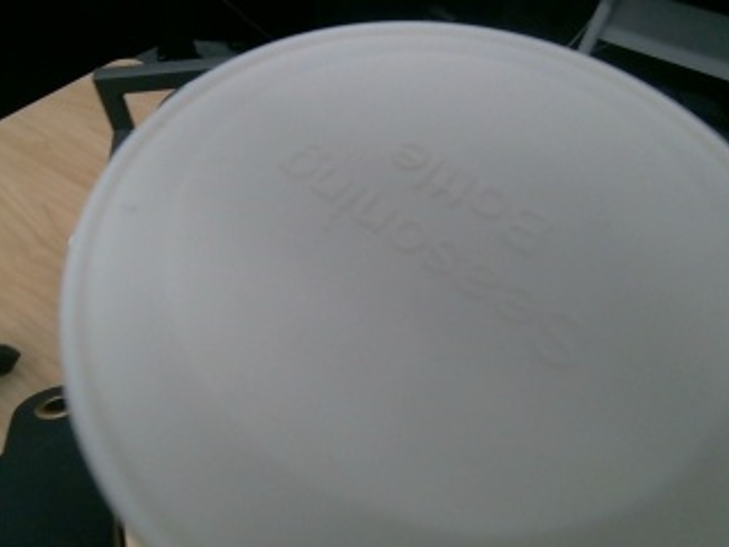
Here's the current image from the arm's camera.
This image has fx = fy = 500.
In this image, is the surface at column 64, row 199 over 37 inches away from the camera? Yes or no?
no
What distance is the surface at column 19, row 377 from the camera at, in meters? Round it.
0.31 meters
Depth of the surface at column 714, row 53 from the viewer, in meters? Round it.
1.43 meters
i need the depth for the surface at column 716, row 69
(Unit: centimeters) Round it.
143 centimeters
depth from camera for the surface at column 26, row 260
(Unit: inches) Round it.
14 inches
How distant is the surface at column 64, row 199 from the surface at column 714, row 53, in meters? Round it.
1.67 meters
